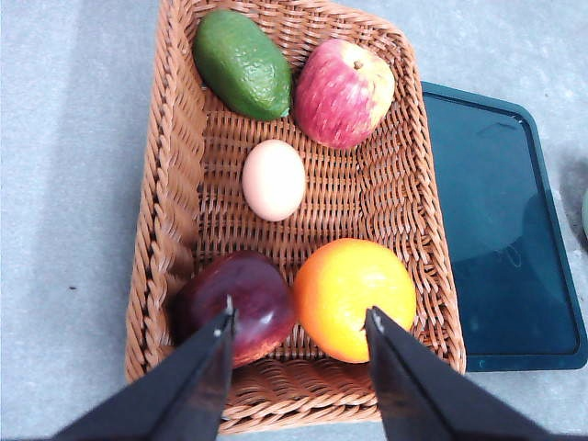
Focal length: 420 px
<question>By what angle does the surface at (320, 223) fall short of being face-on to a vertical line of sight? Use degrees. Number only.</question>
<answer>6</answer>
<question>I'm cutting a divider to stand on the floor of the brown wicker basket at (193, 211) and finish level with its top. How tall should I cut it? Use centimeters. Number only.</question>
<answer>5.6</answer>
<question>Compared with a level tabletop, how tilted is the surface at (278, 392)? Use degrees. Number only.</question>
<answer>70</answer>
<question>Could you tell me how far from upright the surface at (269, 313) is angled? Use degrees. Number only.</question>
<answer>73</answer>
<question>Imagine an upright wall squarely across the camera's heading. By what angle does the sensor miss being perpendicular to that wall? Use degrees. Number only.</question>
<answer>27</answer>
